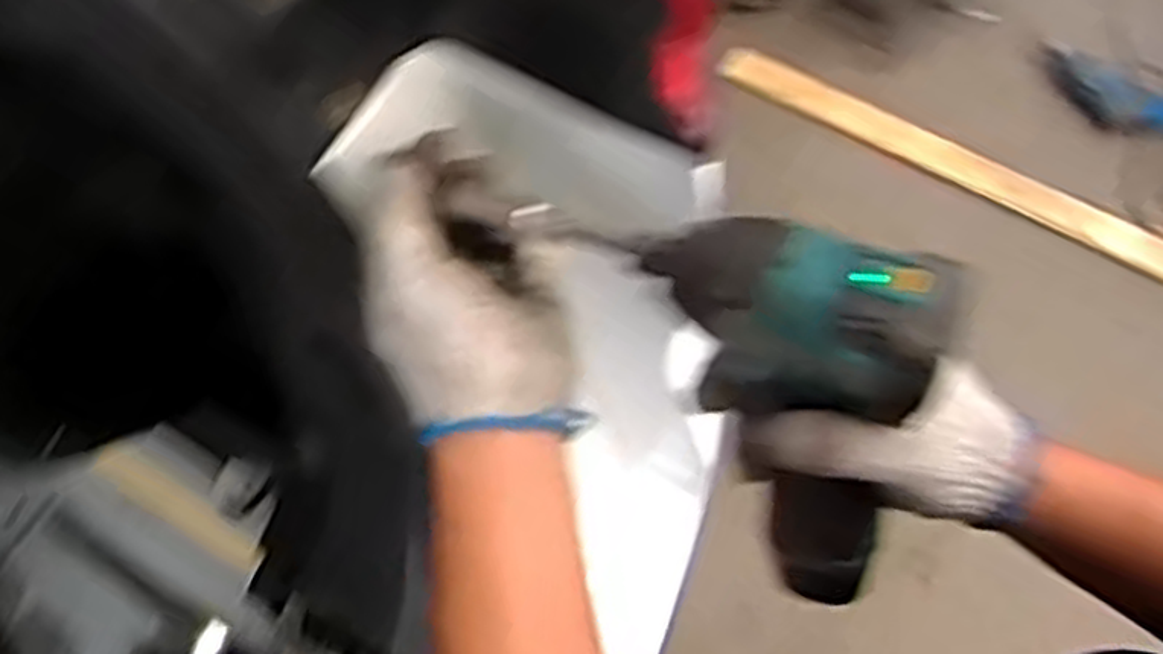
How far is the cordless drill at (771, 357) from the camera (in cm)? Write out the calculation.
Edges: (513, 212), (851, 601)
Real size: about 21.9 cm
Size in pixels = sqrt((851 - 513)^2 + (601 - 212)^2) = 515 px
Focal length: about 1060 px
Depth = focal length * real size / size in pixels = 1060 * 21.9 / 515 = 45.1 cm
